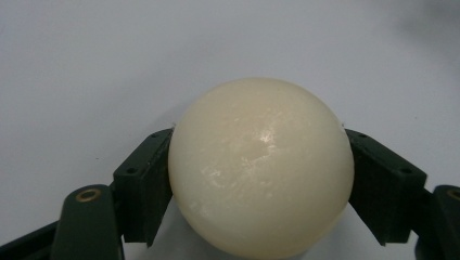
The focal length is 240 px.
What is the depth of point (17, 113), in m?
0.123
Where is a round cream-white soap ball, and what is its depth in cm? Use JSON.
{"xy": [260, 156], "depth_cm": 7.0}
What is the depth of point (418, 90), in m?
0.143
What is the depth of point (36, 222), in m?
0.101
